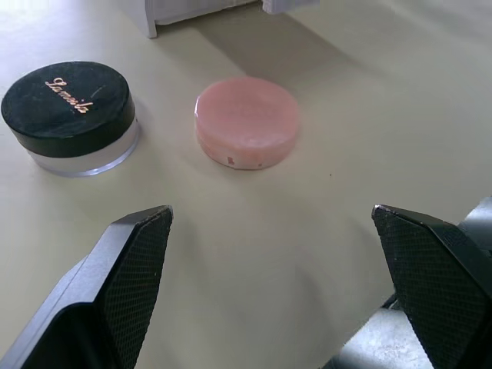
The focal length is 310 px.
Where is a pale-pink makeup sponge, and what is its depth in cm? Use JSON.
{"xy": [247, 115], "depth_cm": 15.4}
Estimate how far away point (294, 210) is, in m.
0.138
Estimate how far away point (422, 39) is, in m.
0.235
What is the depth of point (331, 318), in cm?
11.2
